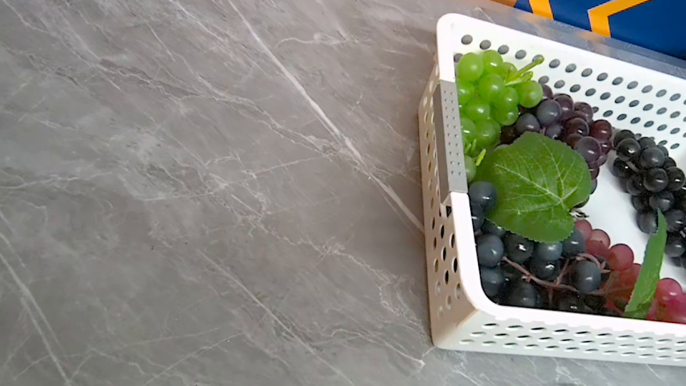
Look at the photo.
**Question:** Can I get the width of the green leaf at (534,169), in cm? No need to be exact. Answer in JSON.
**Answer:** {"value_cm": 6}

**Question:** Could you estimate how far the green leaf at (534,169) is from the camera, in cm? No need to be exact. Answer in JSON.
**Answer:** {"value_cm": 31}

